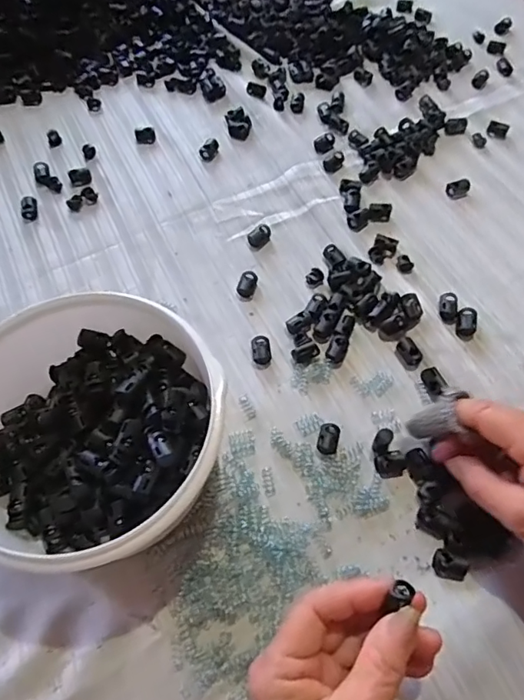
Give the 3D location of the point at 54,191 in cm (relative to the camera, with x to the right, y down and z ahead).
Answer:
(-19.1, -14.6, 47.4)

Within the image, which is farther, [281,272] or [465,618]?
[281,272]

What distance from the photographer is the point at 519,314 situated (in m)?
0.404

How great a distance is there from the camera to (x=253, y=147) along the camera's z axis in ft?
1.647

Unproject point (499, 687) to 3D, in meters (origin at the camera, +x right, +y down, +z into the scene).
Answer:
(0.131, 0.186, 0.284)

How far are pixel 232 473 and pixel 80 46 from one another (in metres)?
0.500

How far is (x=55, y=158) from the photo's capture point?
492 millimetres

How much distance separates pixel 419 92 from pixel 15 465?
514mm

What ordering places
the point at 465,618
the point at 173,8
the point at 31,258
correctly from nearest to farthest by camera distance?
the point at 465,618 → the point at 31,258 → the point at 173,8

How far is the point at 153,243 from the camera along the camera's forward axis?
0.445m

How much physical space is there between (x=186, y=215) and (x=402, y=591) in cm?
34.4

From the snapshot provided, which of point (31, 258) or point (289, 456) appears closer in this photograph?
point (289, 456)

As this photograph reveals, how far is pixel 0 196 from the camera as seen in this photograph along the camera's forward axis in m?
0.472

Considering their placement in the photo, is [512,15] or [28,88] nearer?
[28,88]

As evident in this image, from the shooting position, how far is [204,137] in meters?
0.511

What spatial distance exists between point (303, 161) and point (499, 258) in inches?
7.74

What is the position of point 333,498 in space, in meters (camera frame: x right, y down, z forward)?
(0.047, 0.098, 0.339)

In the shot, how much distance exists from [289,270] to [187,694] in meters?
0.303

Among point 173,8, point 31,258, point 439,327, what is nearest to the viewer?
point 439,327

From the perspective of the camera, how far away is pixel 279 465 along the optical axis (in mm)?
350

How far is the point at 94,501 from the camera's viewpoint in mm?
305

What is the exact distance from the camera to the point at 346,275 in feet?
1.361

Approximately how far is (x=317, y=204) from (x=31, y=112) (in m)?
0.316
